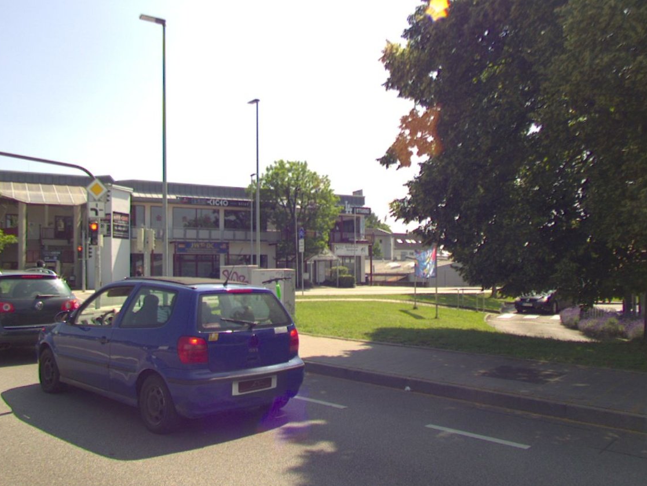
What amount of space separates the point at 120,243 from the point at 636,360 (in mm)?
40932

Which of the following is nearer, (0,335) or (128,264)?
(0,335)

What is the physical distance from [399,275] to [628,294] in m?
51.3

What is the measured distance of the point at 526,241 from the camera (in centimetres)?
1025

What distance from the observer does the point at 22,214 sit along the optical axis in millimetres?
42823

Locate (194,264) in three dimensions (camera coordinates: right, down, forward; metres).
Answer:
(-11.37, 1.83, 50.24)

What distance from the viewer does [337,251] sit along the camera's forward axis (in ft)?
185

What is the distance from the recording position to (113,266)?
43.0 metres

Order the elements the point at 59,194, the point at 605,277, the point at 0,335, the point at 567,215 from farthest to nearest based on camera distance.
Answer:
the point at 59,194, the point at 567,215, the point at 605,277, the point at 0,335

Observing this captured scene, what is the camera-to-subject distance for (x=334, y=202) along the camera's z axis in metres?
49.6

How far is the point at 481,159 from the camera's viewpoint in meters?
12.5

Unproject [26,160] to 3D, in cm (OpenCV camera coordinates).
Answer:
(-1044, -281, 1965)

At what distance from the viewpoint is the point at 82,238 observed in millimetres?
45567

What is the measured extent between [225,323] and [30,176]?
47.1 metres

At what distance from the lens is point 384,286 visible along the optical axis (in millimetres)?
62052

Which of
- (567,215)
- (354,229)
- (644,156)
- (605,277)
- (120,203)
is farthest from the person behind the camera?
(354,229)

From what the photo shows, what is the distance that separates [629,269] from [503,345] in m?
4.07

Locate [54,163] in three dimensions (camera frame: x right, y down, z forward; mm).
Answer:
(-9629, -2751, 20068)

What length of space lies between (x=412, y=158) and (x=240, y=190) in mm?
42839

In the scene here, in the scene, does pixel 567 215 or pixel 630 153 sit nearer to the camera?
pixel 630 153

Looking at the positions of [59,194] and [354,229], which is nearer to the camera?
[59,194]

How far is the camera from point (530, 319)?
82.2 feet

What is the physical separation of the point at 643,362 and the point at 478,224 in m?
4.85
